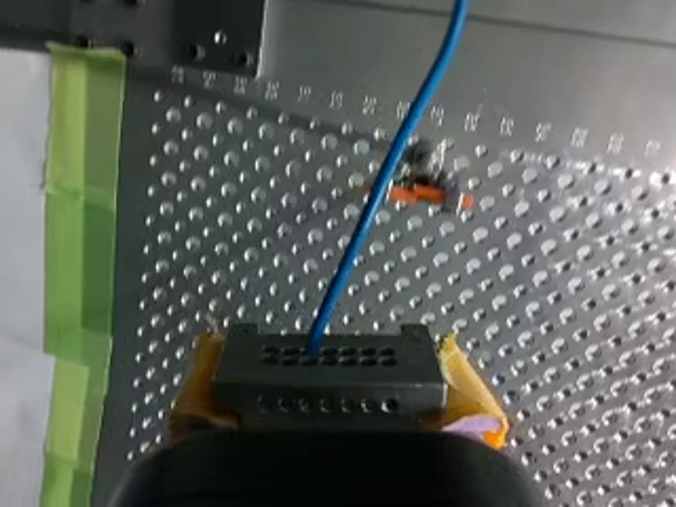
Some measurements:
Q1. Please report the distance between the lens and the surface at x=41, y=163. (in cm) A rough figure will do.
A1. 42cm.

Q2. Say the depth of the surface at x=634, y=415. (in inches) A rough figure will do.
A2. 16in.

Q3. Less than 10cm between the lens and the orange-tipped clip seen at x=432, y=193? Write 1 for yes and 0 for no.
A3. 0

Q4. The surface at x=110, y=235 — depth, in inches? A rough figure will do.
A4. 17in.

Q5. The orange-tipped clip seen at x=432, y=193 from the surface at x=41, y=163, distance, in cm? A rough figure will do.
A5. 30cm.

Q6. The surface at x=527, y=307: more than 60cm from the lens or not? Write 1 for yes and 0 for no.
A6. 0

